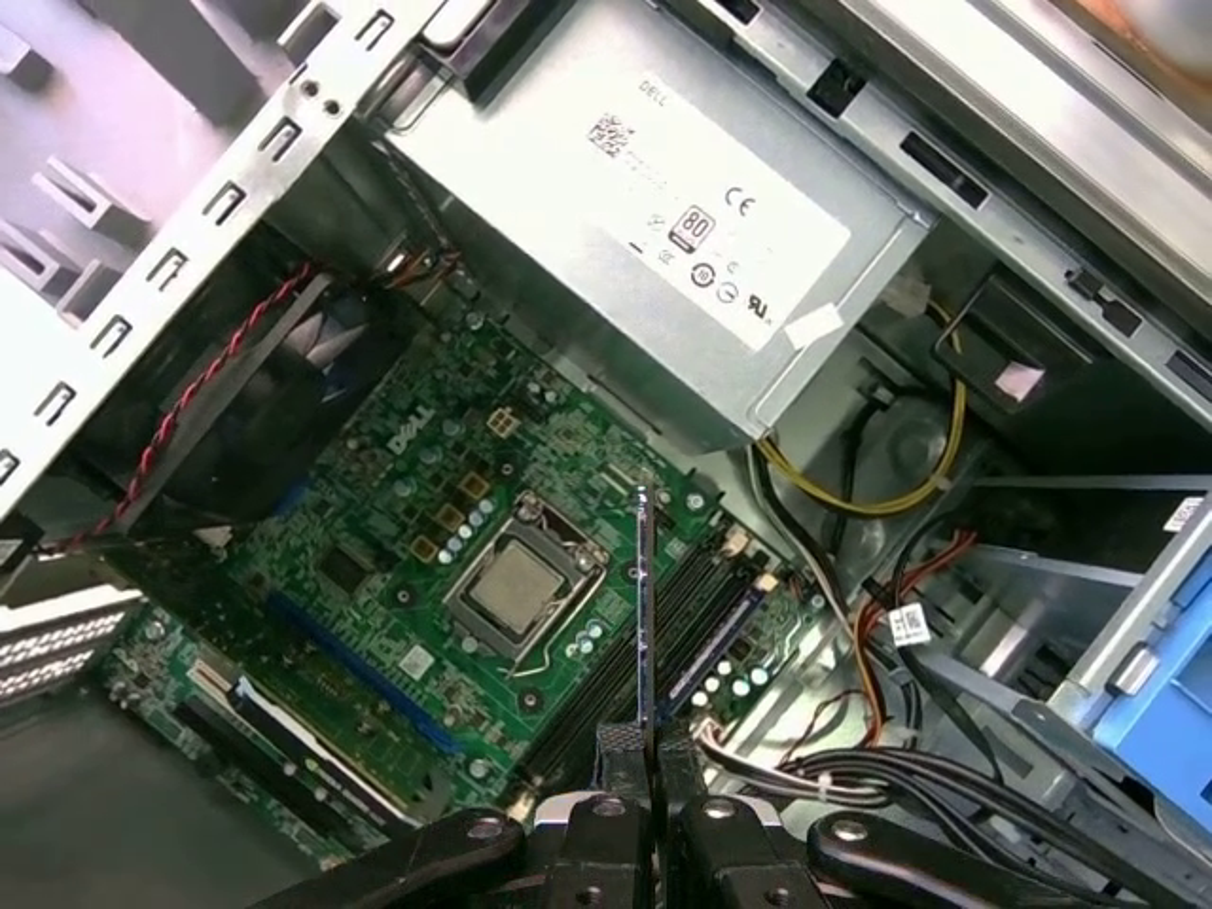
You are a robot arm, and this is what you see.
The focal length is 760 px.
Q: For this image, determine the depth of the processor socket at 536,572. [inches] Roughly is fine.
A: around 13 in
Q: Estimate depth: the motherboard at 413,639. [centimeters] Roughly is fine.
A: around 34 cm
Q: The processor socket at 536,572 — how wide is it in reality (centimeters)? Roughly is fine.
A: around 7 cm
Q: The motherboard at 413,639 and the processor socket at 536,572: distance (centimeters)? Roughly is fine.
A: around 6 cm
